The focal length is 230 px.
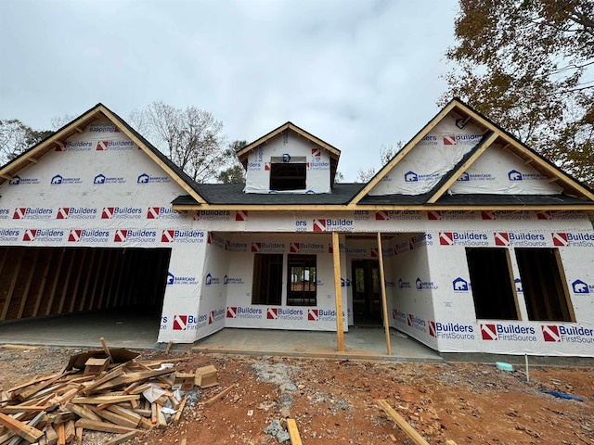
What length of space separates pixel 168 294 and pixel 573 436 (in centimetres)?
761

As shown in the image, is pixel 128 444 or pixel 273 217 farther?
pixel 273 217

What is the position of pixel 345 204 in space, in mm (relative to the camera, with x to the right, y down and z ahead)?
(1285, -477, 6137)

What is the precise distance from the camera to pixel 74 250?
9.11 m

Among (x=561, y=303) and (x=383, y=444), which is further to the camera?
(x=561, y=303)

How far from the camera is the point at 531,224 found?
579cm

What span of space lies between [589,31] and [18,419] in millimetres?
19183

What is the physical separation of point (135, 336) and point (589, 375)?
10.8 m

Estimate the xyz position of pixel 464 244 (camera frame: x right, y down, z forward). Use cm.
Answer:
(423, 55, 588)

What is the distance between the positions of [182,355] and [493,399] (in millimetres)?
6114

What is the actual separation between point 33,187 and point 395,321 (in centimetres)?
1207

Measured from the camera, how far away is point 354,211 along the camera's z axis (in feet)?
20.6

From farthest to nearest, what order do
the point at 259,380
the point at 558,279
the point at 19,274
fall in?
the point at 19,274 > the point at 558,279 > the point at 259,380

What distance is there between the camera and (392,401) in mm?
3631

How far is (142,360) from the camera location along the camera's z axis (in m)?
5.18

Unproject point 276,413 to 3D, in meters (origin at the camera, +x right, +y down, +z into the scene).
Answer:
(-0.29, 2.69, 3.27)

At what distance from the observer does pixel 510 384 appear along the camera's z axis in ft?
14.4

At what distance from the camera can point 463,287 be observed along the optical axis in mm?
5664

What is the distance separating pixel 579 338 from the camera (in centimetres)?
525

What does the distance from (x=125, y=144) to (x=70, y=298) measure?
6.78 meters

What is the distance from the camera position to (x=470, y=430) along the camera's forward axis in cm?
302

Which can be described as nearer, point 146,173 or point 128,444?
point 128,444

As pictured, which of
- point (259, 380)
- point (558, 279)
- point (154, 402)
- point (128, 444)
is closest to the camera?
point (128, 444)
